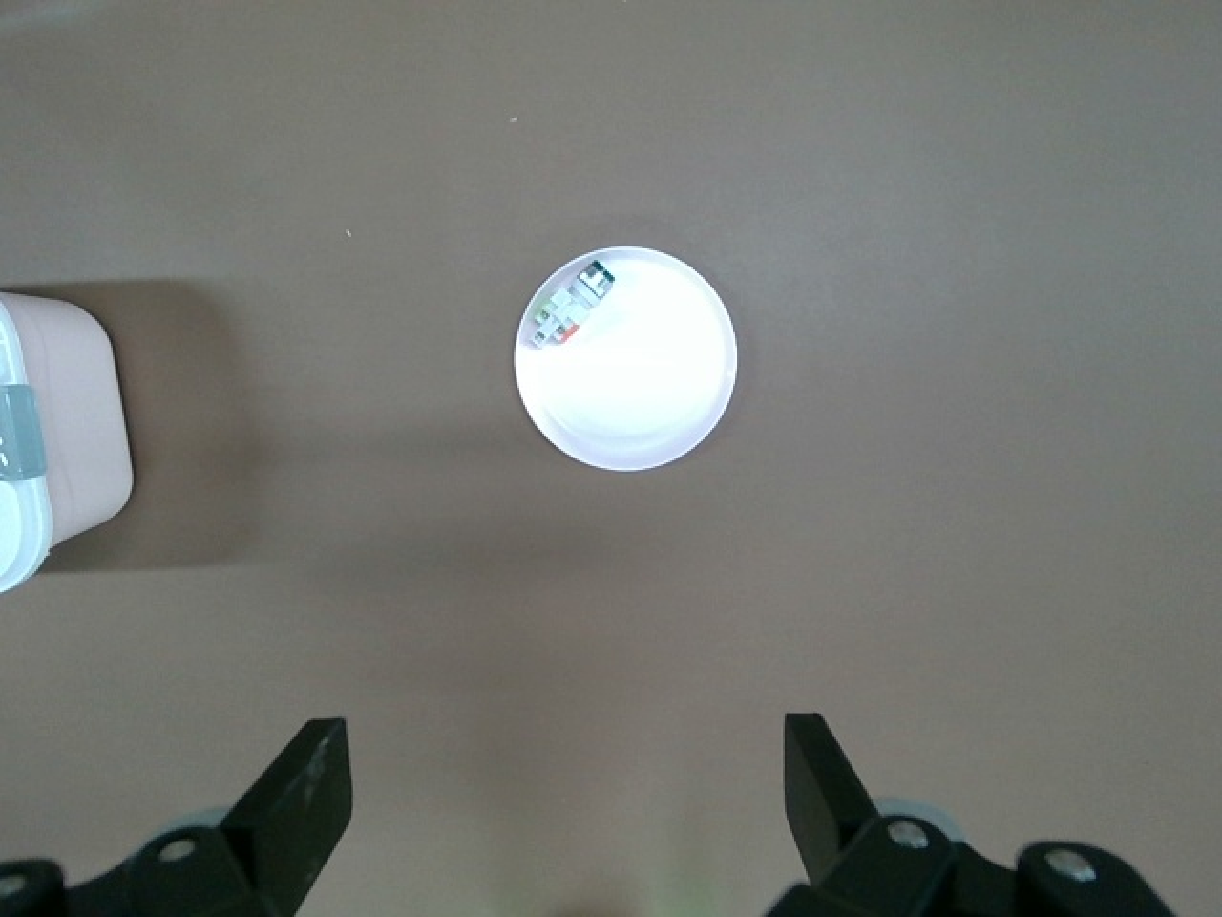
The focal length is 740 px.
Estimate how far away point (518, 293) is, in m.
0.624
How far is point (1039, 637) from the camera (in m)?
0.655
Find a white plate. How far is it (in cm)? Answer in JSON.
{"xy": [625, 396], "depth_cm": 63.2}
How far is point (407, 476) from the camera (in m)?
0.654
